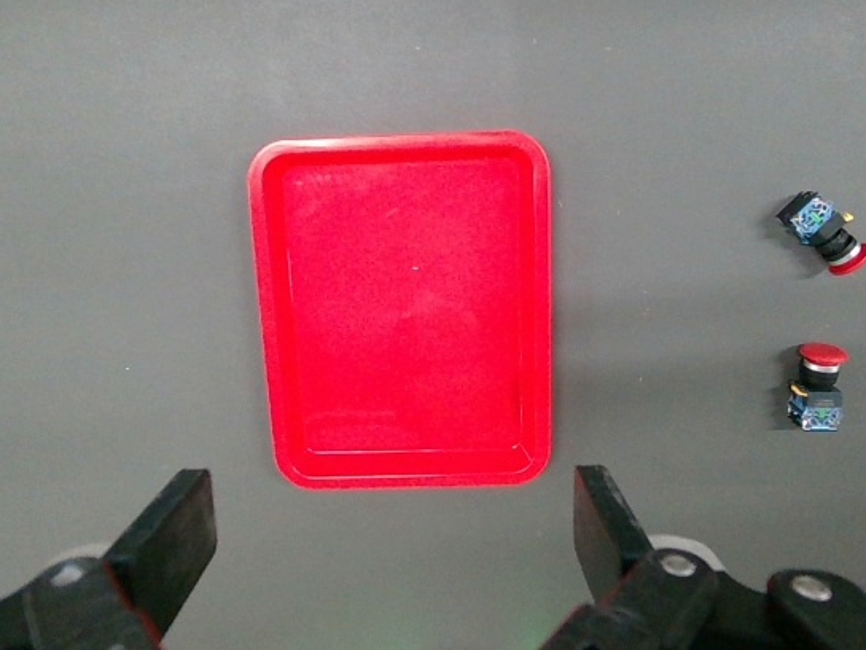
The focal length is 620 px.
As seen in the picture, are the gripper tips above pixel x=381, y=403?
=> No.
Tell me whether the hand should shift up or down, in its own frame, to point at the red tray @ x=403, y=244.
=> Up.
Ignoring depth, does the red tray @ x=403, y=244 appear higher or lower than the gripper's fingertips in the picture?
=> Higher.
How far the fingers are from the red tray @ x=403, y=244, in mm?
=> 425 millimetres.
